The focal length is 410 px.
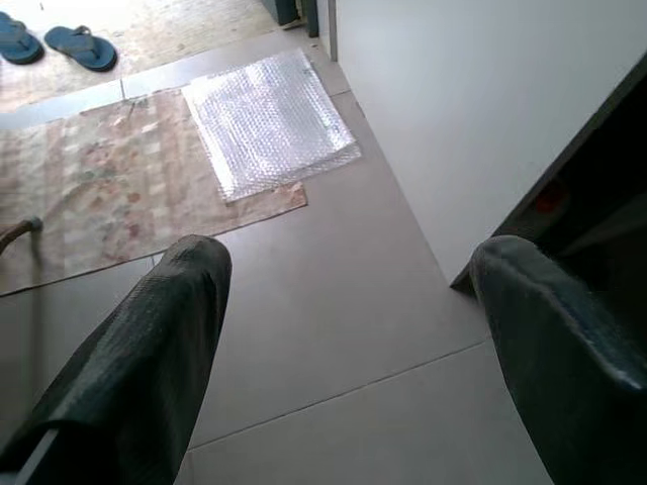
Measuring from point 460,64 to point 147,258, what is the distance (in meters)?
0.64

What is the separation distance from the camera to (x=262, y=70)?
36.57 inches

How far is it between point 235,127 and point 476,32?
1.950 feet

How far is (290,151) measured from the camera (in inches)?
32.94

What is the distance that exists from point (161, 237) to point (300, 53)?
0.53m

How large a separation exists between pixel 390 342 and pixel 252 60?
2.329 feet

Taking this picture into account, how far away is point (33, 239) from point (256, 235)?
455 mm

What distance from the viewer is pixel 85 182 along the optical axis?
33.70 inches

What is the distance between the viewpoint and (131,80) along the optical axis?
3.141 feet

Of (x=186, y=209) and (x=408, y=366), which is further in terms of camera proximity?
(x=186, y=209)

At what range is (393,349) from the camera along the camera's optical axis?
2.259 ft

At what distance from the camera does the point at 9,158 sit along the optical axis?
894 mm

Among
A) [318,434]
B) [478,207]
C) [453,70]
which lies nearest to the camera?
[453,70]

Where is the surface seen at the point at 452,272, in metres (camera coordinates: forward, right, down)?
(0.680, 0.213, 0.047)

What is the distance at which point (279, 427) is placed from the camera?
654 mm

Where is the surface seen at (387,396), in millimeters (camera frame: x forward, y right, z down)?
(662, 102, 248)

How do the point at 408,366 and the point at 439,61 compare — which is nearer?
the point at 439,61

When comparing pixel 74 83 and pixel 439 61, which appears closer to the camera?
pixel 439 61

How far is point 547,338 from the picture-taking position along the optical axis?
7.0 centimetres

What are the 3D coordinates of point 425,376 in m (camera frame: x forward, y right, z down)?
(0.670, 0.165, 0.218)

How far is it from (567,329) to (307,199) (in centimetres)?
74.4

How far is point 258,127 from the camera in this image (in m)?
0.86

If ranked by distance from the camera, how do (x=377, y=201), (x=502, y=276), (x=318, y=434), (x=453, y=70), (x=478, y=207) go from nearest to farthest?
(x=502, y=276)
(x=453, y=70)
(x=478, y=207)
(x=318, y=434)
(x=377, y=201)
